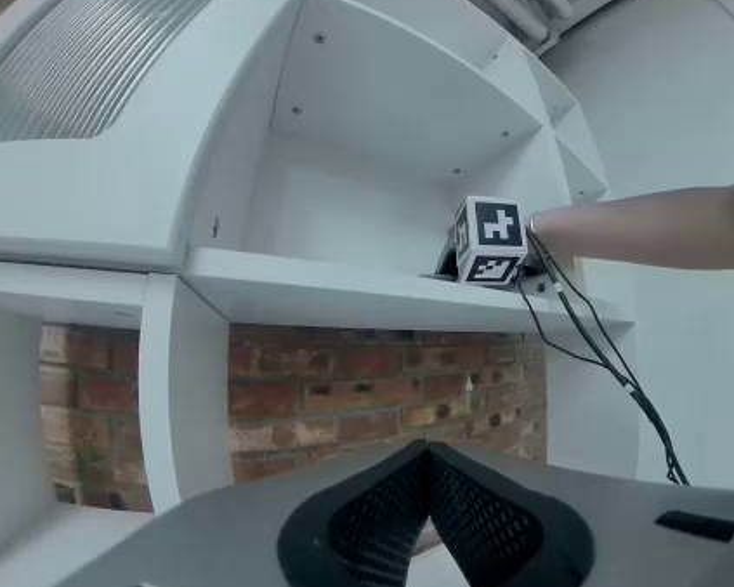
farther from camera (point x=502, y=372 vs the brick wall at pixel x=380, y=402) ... point x=502, y=372
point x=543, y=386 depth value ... 67.8 cm
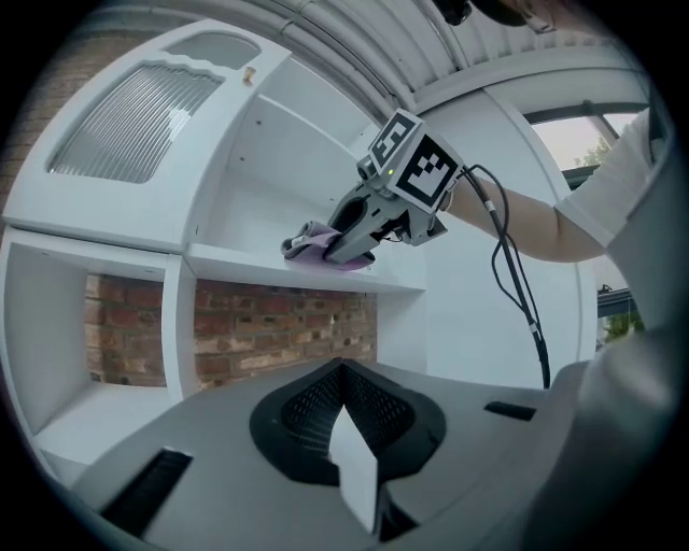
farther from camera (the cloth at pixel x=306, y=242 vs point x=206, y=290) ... point x=206, y=290
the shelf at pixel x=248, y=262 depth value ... 18.3 cm
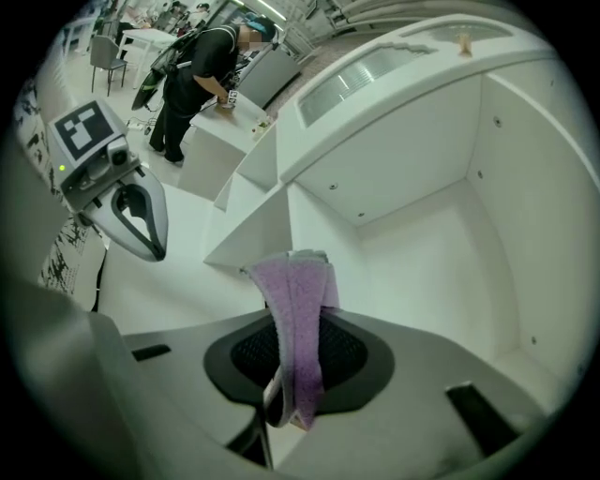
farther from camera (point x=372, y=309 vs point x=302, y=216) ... point x=372, y=309
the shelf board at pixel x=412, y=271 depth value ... 25.5 cm
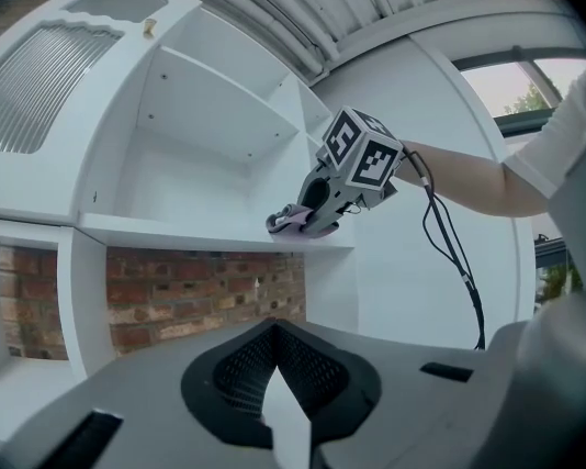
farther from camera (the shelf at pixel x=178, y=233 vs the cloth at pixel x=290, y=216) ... the cloth
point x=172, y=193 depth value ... 36.4 cm
